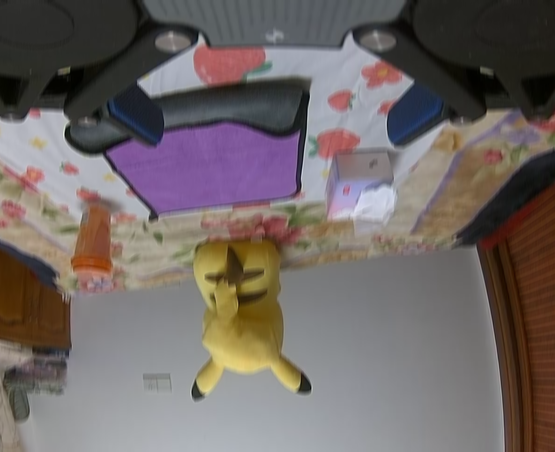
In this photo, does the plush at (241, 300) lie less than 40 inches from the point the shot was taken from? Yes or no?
Yes.
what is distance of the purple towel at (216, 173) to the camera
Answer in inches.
22
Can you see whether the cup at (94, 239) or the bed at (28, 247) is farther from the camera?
bed
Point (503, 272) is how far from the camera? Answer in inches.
34
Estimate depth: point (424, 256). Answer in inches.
74
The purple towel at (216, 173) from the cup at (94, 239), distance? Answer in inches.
10
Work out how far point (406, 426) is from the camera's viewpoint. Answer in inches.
61
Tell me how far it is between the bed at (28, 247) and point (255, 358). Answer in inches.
28
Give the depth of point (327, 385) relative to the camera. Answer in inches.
66
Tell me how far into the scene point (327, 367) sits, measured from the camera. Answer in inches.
67
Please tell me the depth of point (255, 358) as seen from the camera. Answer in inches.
32
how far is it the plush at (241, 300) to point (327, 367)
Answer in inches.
42
